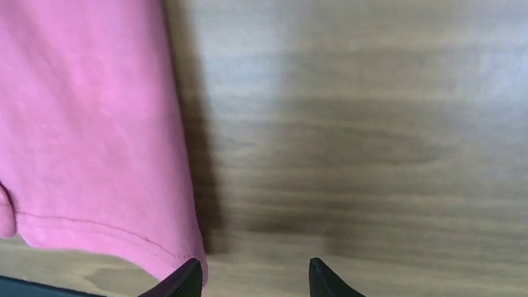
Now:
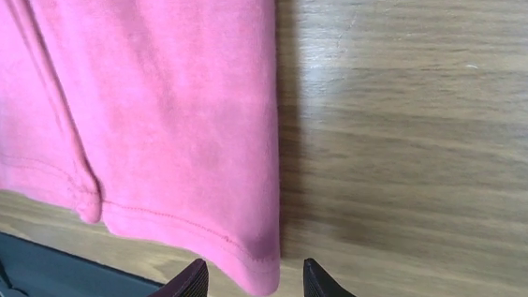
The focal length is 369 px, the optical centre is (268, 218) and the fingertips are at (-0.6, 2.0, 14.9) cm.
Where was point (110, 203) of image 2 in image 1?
[25, 214]
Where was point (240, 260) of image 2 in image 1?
[163, 260]
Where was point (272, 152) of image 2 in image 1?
[178, 146]
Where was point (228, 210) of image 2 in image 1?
[145, 209]
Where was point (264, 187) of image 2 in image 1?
[175, 183]
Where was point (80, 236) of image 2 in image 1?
[0, 254]
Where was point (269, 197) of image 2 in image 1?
[181, 191]
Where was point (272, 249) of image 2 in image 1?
[193, 246]
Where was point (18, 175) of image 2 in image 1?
out of view
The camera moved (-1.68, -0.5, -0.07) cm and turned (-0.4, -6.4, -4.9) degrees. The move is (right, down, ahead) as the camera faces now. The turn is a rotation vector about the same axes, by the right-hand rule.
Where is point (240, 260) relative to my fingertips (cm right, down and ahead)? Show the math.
Same point in image 1: (163, 260)
Lens distortion: small
Without the rotation = (163, 260) rotated by (0.4, 6.4, 4.9) degrees = (203, 249)
Disparity in x = 203 - 240 = -37 px
Pixels from centre = 203 - 268 = -65 px
Depth = (focal length * move right - pixels from centre * move ahead) / disparity = (369 * (-1.68) - (-65) * (-0.07)) / (-37) = (-619.92 - 4.55) / (-37) = -624.47 / (-37) = 16.9 cm
Right of the camera = (x - centre x) * depth / focal length = (240 - 268) * 16.9 / 369 = -1.3 cm
Down from the camera = (y - centre y) * depth / focal length = (260 - 218) * 16.9 / 369 = 1.9 cm
Offset = (right, down, depth) - fingertips = (-1.3, 1.9, 16.9) - (-0.6, 2.0, 14.9) = (-0.7, -0.1, 2.0) cm
Is that point where the fingertips would close? maybe
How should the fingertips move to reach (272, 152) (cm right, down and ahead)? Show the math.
Same point in image 1: (178, 146)
Lens distortion: small
Without the rotation = (178, 146) rotated by (0.4, 6.4, 4.9) degrees = (227, 139)
Disparity in x = 227 - 272 = -45 px
Pixels from centre = 227 - 268 = -41 px
Depth = (focal length * move right - pixels from centre * move ahead) / disparity = (369 * (-1.68) - (-41) * (-0.07)) / (-45) = (-619.92 - 2.87) / (-45) = -622.79 / (-45) = 13.8 cm
Right of the camera = (x - centre x) * depth / focal length = (272 - 268) * 13.8 / 369 = 0.1 cm
Down from the camera = (y - centre y) * depth / focal length = (152 - 218) * 13.8 / 369 = -2.5 cm
Offset = (right, down, depth) - fingertips = (0.1, -2.5, 13.8) - (-0.6, 2.0, 14.9) = (0.7, -4.5, -1.1) cm
Is that point where the fingertips would close? no
